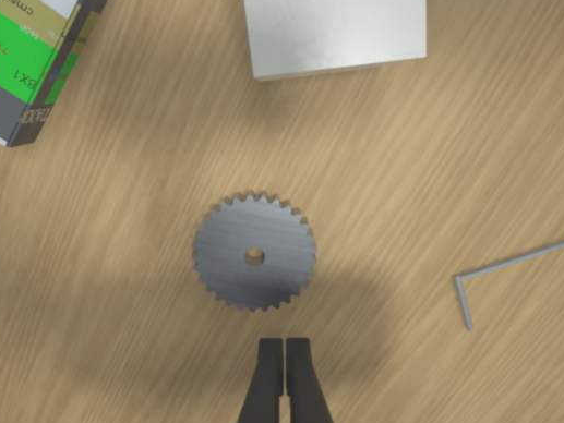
Compare the depth of the block at (333, 14) and the hex key at (522, 257); which is closer to the camera? The block
Report the depth value at the gear at (249, 270). Approximately 15.5 cm
Is the point at (106, 36) less than 30 cm out from the lens? Yes
Can you tell how far the point at (432, 75) is from the camera? Approximately 14.5 cm
Of the point at (522, 304) and the point at (464, 112), which one is farther from the camera? The point at (522, 304)
